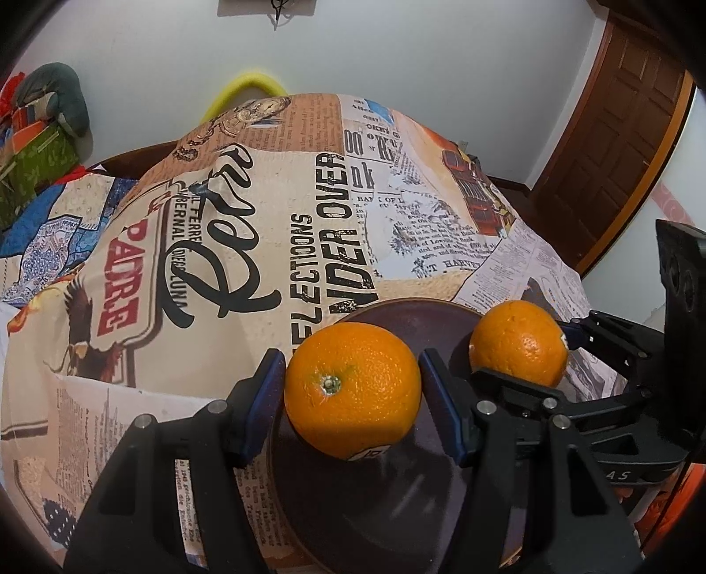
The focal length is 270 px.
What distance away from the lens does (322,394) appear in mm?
97

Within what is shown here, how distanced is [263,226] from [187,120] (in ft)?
3.920

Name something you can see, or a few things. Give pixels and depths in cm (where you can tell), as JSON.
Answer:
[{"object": "newspaper-print cloth", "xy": [309, 212], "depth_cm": 29.5}, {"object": "brown door", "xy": [618, 146]}, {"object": "dark round plate", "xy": [397, 508], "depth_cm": 11.1}, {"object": "orange", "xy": [352, 395], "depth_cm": 9.5}]

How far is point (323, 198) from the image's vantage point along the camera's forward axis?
12.32 inches

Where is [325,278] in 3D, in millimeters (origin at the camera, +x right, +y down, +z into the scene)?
(-23, -5, 216)

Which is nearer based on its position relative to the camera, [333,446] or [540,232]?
[333,446]

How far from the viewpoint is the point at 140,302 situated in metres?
0.150

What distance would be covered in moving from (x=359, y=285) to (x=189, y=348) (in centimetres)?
14.0

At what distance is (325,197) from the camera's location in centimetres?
31.4

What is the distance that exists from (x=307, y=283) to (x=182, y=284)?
0.322 feet

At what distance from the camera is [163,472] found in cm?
4.8

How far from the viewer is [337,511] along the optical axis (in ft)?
0.332

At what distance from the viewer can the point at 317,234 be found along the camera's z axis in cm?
27.4

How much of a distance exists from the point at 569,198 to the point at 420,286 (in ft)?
6.863

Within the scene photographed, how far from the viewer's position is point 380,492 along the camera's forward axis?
115 millimetres

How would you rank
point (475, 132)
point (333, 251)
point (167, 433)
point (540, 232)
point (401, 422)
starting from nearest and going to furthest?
point (167, 433), point (401, 422), point (333, 251), point (475, 132), point (540, 232)

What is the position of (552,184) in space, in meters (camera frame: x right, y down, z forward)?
(1.563, -0.793, 1.605)

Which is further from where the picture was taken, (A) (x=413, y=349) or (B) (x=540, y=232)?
(B) (x=540, y=232)
